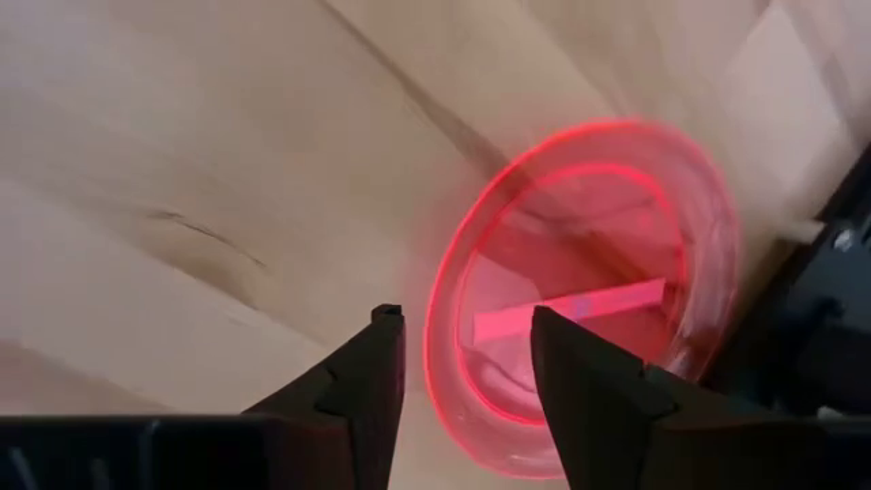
> Please say distance from gripper finger tip until the translucent pink-red plate at pixel x=585, y=291.
About 11.2cm.
